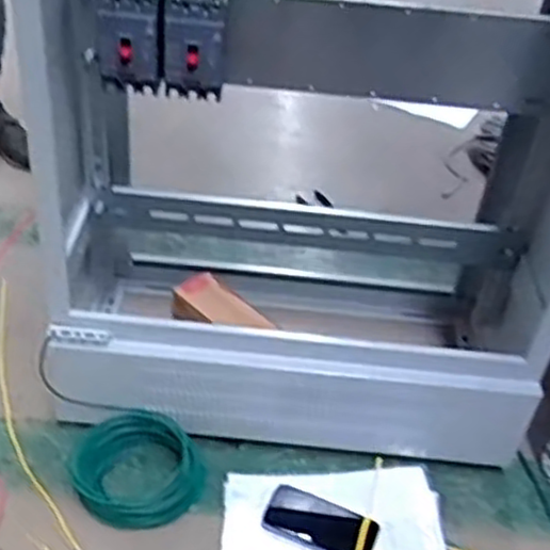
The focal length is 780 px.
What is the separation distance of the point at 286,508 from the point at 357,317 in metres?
0.488

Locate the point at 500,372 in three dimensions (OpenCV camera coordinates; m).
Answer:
(0.310, 0.135, 1.085)

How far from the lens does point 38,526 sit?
3.345 ft

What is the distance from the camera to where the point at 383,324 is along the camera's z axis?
1464 millimetres

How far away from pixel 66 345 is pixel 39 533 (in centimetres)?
25.3

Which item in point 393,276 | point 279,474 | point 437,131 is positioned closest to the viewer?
point 279,474

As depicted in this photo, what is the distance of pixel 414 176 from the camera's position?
6.165ft

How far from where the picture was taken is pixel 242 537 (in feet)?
3.420

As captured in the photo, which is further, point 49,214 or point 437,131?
point 437,131

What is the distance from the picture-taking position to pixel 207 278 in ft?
4.392

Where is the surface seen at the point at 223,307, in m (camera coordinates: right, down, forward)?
(-0.087, 0.055, 1.313)

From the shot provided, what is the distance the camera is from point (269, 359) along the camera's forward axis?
1.083 metres

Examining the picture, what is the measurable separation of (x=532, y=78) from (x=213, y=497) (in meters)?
0.716

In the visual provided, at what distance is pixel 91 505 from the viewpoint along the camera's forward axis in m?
1.035

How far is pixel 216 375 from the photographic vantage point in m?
1.094

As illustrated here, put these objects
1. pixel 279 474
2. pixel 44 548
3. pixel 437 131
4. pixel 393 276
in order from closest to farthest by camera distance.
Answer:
pixel 44 548 < pixel 279 474 < pixel 393 276 < pixel 437 131

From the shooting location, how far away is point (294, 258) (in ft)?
5.002

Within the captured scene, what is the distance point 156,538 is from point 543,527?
55.1 cm

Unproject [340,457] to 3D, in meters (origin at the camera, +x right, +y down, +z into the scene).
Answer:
(0.099, 0.276, 1.170)

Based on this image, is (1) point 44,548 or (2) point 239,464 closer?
(1) point 44,548

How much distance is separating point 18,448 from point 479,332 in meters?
0.781

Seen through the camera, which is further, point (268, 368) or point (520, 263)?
point (520, 263)

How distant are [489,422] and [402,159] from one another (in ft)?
2.879
